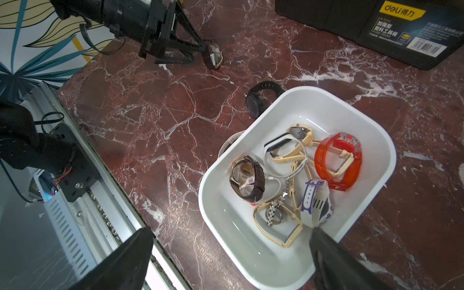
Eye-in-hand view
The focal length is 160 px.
I want to touch the storage box at column 251, row 253. How should I move, in my own frame? It's 31 mm right, 142 mm down and 77 mm forward.
